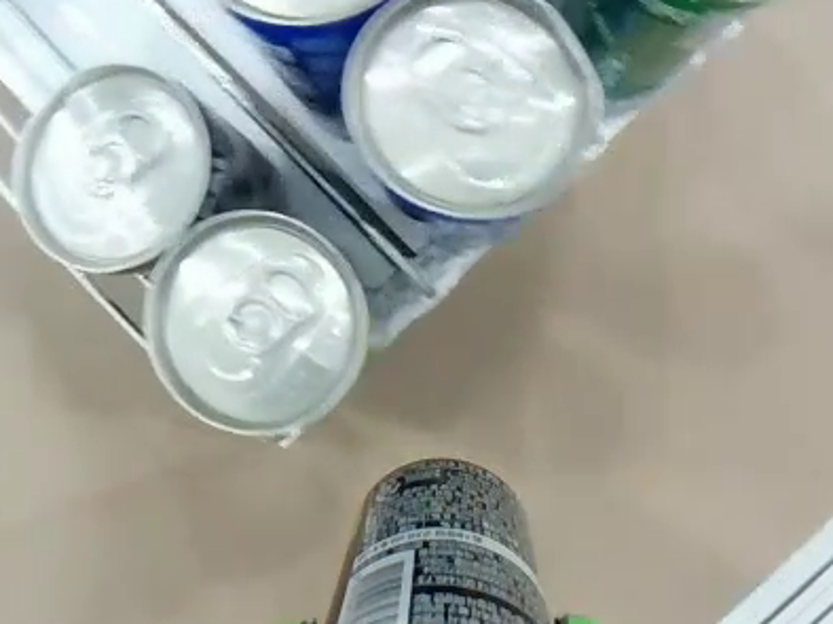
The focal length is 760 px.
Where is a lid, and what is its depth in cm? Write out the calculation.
Pixel: (254, 307)
Endpoints: (178, 245), (335, 402)
Span in pixels = sqrt((335 - 178)^2 + (402 - 245)^2) = 222 px
Real span: about 5.3 cm
Distance from the camera = focal length * real span / span in pixels = 760 * 5.3 / 222 = 18.1 cm
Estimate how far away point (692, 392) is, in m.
0.30
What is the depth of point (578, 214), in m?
0.29
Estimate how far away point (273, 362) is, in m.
0.17
